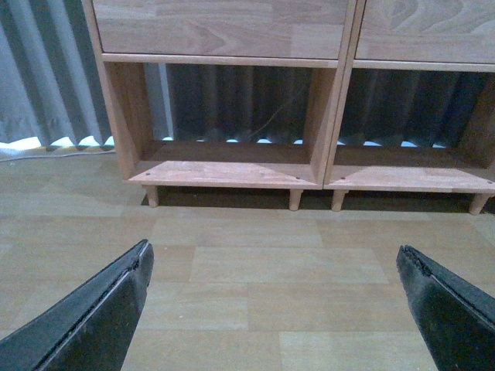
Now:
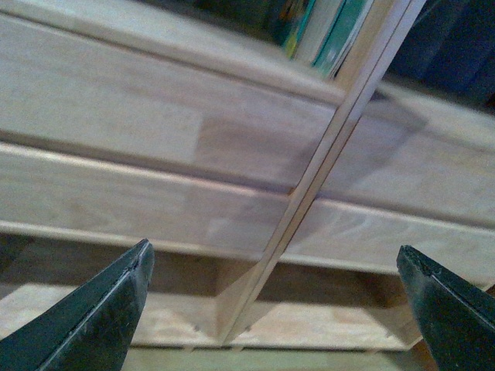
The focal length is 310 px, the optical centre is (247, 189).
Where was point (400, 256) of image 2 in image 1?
on the gripper
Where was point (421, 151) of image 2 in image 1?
out of view
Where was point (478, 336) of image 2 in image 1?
on the gripper
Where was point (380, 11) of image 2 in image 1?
out of view
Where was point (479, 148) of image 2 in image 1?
out of view
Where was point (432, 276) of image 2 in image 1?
on the gripper
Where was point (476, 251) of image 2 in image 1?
out of view
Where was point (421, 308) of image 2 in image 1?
on the gripper
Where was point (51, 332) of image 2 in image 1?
on the gripper
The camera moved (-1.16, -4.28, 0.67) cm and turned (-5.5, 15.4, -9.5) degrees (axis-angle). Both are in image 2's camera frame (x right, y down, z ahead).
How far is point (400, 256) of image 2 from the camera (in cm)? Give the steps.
Same point in image 1: it moves with the camera, so can't triangulate
Depth by eye ≈ 10.2 cm
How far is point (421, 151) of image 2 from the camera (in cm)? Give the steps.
Same point in image 1: out of view, so can't triangulate
Depth by eye ≈ 45.6 cm
